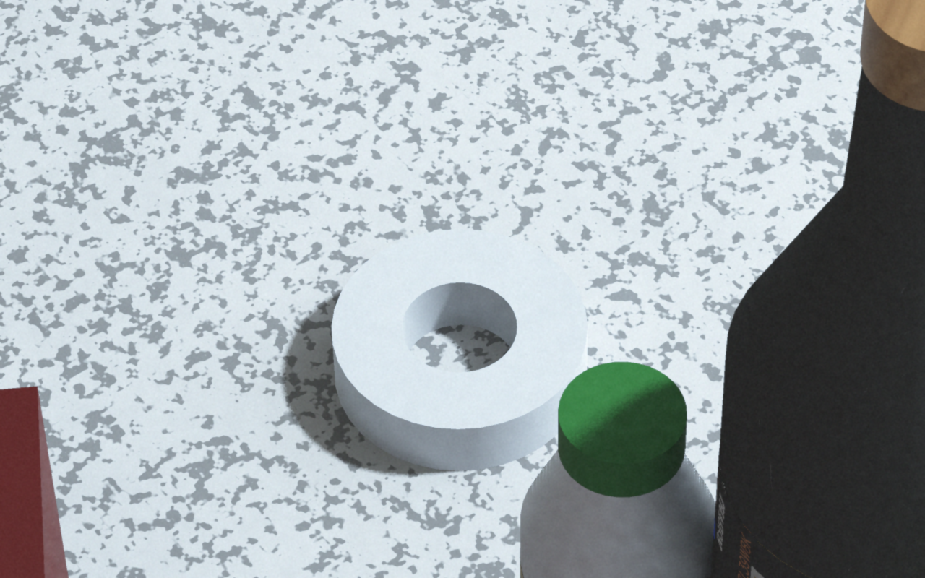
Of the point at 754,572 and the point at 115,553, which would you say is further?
the point at 115,553

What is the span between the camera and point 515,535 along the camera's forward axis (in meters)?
1.044

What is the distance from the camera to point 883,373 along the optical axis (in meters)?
0.807

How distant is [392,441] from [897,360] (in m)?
0.276

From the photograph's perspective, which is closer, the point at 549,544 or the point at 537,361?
the point at 549,544

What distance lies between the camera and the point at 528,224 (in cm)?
111.3

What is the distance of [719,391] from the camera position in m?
1.074

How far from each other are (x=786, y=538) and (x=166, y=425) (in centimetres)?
27.1

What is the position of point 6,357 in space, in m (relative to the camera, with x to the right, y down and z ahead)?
(-0.129, 0.019, 1.085)

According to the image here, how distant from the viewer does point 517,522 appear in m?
1.046

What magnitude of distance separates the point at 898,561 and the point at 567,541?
9.9 cm

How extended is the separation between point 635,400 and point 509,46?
11.15 inches

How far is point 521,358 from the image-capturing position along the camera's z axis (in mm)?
1058

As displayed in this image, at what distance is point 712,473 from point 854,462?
0.239 m

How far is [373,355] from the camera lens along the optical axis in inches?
41.71

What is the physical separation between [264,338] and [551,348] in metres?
0.085

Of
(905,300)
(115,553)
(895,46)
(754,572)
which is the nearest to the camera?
(895,46)

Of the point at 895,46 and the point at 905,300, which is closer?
the point at 895,46

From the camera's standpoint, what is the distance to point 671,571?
909mm

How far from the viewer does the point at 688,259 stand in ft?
3.622

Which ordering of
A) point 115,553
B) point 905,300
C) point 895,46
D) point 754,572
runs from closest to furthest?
point 895,46
point 905,300
point 754,572
point 115,553

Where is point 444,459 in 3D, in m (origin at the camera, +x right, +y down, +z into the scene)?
(-0.005, 0.047, 1.054)

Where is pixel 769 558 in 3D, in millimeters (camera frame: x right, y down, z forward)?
(68, 60, 858)
